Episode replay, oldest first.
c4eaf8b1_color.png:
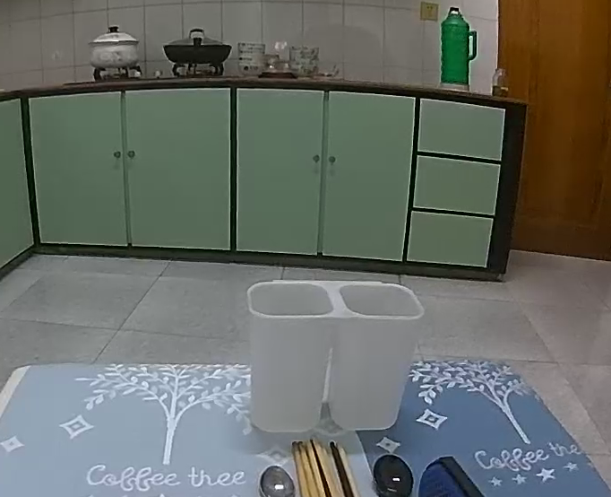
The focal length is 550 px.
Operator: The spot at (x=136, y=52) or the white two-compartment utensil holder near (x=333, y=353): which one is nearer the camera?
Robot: The white two-compartment utensil holder near (x=333, y=353) is nearer the lens.
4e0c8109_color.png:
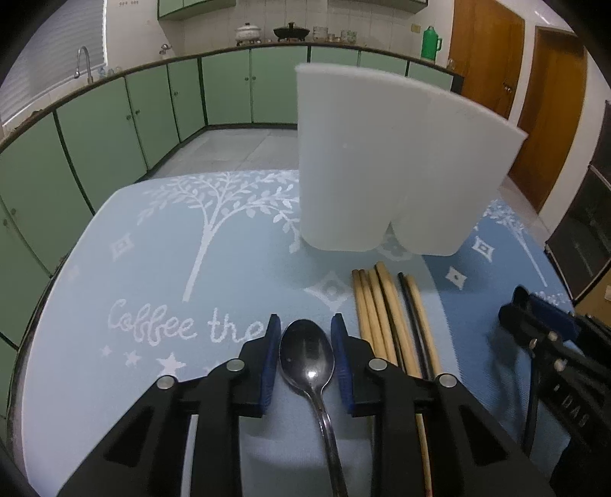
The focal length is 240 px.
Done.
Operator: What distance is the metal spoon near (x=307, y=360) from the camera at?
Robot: The metal spoon near (x=307, y=360) sits about 0.11 metres away.
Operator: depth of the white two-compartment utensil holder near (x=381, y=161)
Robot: 0.11 metres, roughly.
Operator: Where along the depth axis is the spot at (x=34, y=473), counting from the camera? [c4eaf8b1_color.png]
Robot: I'd estimate 0.39 metres.
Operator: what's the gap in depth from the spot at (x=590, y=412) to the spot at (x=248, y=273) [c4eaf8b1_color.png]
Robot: It's 0.82 metres farther away.
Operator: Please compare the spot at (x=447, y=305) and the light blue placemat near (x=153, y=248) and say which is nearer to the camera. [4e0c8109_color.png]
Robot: The closer one is the spot at (x=447, y=305).
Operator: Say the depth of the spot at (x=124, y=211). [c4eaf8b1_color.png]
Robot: 2.30 metres or so.
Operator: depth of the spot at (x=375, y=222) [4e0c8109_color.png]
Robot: Roughly 0.15 metres from the viewpoint.
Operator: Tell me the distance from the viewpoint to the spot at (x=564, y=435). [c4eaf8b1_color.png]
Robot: The spot at (x=564, y=435) sits about 0.49 metres away.
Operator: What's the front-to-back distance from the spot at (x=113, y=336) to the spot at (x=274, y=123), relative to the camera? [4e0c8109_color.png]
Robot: 1.61 metres.
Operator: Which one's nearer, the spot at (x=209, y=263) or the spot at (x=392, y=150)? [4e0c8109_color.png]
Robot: Looks like the spot at (x=392, y=150).
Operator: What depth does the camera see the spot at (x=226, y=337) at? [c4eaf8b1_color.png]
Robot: It's about 1.72 metres away.
